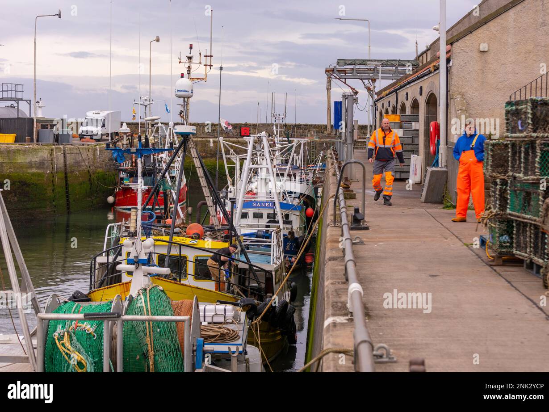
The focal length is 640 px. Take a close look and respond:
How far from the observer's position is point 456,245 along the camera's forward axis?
29.5 feet

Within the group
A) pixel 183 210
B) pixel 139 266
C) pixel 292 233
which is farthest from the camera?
pixel 183 210

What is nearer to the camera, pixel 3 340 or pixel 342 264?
pixel 3 340

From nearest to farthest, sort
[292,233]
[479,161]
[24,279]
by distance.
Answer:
[24,279] → [479,161] → [292,233]

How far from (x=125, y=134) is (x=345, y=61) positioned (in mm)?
16594

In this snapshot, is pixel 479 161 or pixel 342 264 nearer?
pixel 342 264

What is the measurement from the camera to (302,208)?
69.2ft

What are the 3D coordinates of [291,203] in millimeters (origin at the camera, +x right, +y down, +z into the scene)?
(538, -94, 20718)

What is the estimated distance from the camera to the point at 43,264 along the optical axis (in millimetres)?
20279

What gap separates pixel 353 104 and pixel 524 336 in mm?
11387

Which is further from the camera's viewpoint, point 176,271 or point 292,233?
point 292,233

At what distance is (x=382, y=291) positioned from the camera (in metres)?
6.55

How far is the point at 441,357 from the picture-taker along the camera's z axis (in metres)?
4.68

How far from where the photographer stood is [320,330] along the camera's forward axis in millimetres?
7077

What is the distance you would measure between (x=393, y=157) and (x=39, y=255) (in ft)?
45.4

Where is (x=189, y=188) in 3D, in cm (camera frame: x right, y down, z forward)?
(-569, -118, 4273)

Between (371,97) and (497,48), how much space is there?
20.4 metres

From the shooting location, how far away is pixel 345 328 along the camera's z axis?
207 inches

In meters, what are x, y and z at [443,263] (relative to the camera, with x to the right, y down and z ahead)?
(2.08, 0.71, 7.85)

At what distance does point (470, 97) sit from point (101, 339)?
1022 cm

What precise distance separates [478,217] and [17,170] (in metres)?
24.7

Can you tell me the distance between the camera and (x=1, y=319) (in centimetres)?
1411
